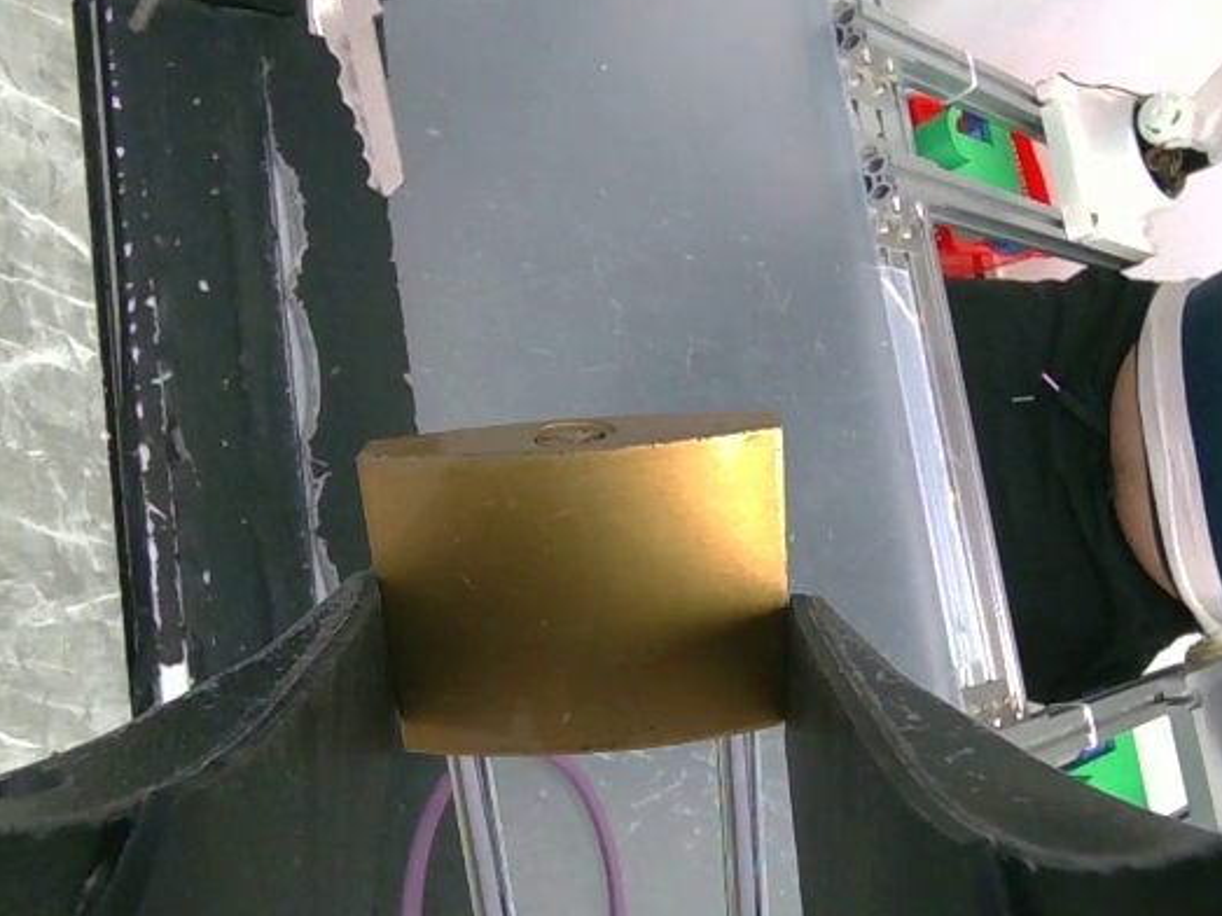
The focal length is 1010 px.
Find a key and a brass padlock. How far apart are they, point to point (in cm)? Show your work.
Key: at (342, 8), depth ≈ 13.1 cm
Brass padlock: at (578, 538), depth ≈ 13.0 cm
Offset in the image plane ≈ 7.6 cm
Depth offset = 13.1 - 13.0 = 0.1 cm
Total distance = √(offset in the image plane² + depth offset²) = √(7.6² + 0.1²) = 7.6 cm
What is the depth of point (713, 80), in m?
0.645
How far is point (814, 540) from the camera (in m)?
0.618
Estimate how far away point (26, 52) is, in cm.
38.1
